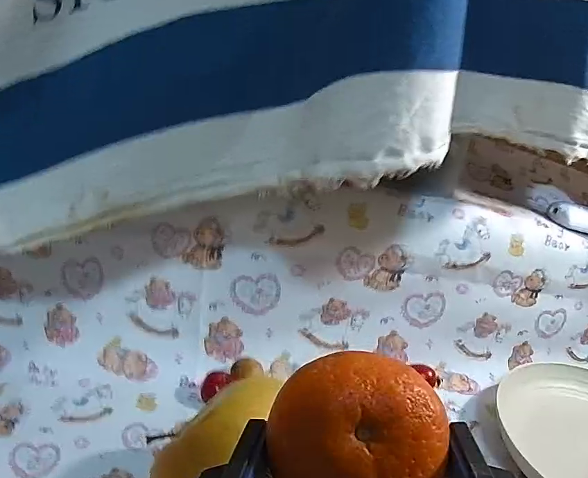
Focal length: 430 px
Query: What's the front-to-back distance from the surface at (245, 467) to the surface at (130, 302), relative to the camera? In cm, please. Digits only.
Result: 21
Query: What's the front-to-back distance from the surface at (574, 64) to the surface at (550, 173), relative to the camera? In cm, please. Digits only.
Result: 22
Query: What's the front-to-back distance from the surface at (464, 459) to the surface at (460, 405), relative to the camera? In cm, please. Digits only.
Result: 21
Query: So how far away from us is the surface at (566, 44) in this picture? In cm, please. Digits only.
Result: 21
Query: Between the surface at (566, 44) and the surface at (550, 173), what's the distance? In cm, please. Digits only.
Result: 26
